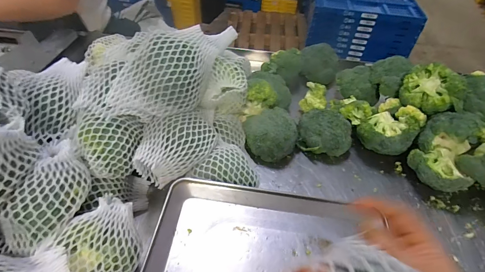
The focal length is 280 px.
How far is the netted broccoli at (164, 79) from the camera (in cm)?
49.6
